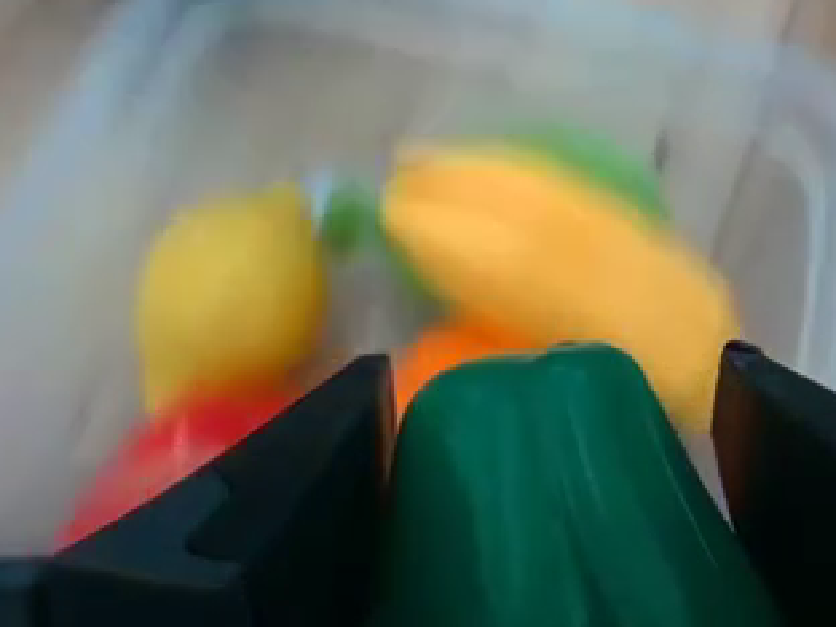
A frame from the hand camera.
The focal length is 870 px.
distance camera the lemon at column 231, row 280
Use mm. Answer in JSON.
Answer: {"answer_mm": 190}
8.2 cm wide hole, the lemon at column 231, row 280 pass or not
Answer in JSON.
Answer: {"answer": true}
